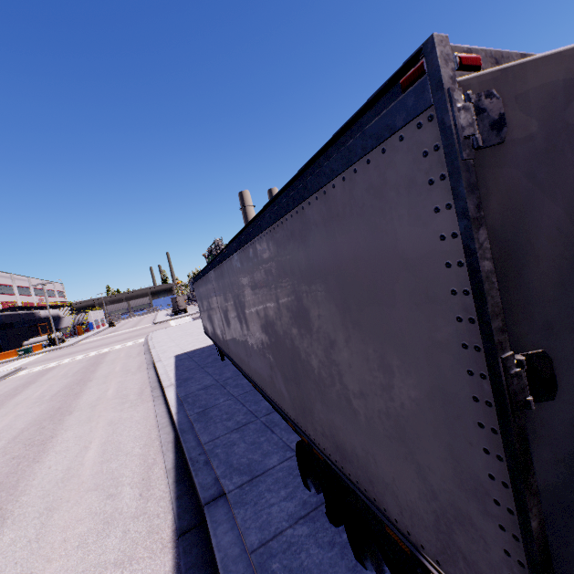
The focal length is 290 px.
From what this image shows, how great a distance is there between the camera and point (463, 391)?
1.33m

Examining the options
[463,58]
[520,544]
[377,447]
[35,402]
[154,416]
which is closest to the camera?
[463,58]

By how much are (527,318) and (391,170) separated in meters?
0.86

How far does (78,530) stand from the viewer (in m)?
4.69

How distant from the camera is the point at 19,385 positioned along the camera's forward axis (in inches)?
765

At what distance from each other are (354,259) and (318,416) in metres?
1.96

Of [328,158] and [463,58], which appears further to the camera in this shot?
[328,158]

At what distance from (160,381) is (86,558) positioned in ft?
27.3

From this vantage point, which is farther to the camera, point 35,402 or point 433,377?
point 35,402

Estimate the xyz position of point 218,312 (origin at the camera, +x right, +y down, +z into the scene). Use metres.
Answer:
(-1.98, 0.74, 8.46)

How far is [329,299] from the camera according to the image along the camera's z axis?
2.27m

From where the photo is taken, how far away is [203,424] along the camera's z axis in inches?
268

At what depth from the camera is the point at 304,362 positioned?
308 centimetres

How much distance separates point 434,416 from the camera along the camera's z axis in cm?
153

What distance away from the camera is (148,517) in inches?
181

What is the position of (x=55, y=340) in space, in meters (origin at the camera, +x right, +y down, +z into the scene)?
(-39.26, 9.13, 49.70)

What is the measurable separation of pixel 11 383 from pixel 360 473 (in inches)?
1102

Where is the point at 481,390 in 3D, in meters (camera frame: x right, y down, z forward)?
(0.83, 0.44, 1.24)

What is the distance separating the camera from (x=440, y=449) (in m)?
1.54

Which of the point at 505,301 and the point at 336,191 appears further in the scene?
the point at 336,191

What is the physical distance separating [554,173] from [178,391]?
1040 centimetres

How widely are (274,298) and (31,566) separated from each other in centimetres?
523

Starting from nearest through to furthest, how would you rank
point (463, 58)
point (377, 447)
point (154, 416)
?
point (463, 58) < point (377, 447) < point (154, 416)
